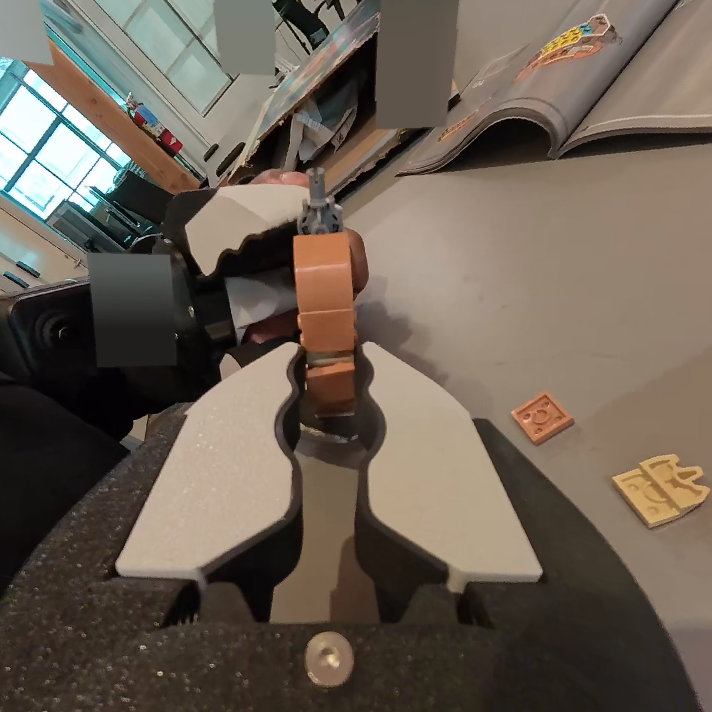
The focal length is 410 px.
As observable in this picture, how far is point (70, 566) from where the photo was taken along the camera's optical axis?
2.29 inches

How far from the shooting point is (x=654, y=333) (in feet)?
0.519

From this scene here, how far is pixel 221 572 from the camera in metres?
0.061

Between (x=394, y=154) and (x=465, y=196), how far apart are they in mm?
157

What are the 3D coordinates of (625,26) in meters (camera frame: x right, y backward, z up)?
(0.141, -0.239, 0.174)

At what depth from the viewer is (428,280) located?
0.857ft

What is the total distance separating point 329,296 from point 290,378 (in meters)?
0.028

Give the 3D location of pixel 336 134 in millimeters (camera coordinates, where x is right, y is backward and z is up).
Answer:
(-29, -530, 277)

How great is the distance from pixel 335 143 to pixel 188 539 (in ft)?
1.841

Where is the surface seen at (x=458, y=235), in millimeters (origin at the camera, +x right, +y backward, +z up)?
(63, -270, 75)

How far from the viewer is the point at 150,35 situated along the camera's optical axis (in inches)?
192.84

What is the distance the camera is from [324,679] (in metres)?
0.051

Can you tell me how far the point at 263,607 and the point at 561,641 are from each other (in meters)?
0.169

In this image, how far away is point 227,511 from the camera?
0.069m

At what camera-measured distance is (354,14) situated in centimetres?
55.8

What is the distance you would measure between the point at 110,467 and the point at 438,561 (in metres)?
0.288

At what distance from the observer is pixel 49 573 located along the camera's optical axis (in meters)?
0.057
